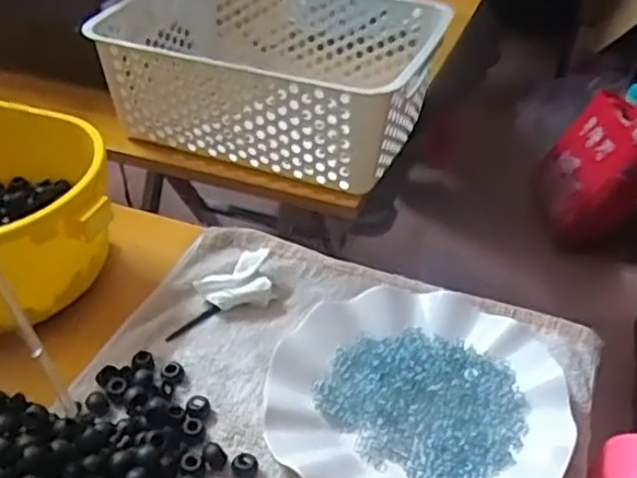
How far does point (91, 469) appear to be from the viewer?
380 millimetres

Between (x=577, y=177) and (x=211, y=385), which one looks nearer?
(x=211, y=385)

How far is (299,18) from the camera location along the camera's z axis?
787mm

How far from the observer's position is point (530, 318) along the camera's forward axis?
0.53m

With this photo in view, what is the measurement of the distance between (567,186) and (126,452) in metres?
1.13

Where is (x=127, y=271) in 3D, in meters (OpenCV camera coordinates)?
(-0.152, 0.026, 0.556)

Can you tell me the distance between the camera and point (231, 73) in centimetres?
60.0

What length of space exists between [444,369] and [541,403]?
63 millimetres

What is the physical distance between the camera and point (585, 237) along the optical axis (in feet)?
4.37

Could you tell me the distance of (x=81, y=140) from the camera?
538mm

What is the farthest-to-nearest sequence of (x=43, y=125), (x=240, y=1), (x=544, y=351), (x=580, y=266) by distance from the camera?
(x=580, y=266)
(x=240, y=1)
(x=43, y=125)
(x=544, y=351)

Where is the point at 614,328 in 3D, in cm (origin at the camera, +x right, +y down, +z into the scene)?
(54.2, 16.5, 131.3)

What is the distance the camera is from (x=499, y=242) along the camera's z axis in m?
1.39

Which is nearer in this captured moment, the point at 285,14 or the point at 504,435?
the point at 504,435

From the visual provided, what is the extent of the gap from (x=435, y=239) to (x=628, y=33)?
0.60 meters

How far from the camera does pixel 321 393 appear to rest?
447 millimetres

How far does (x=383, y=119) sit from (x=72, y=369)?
322mm

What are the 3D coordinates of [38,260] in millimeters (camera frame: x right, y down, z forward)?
(-182, 14, 451)

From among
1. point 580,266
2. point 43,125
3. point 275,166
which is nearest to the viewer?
point 43,125

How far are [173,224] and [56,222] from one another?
180mm

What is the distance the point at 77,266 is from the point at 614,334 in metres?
1.10

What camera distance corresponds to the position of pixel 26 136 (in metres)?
0.56
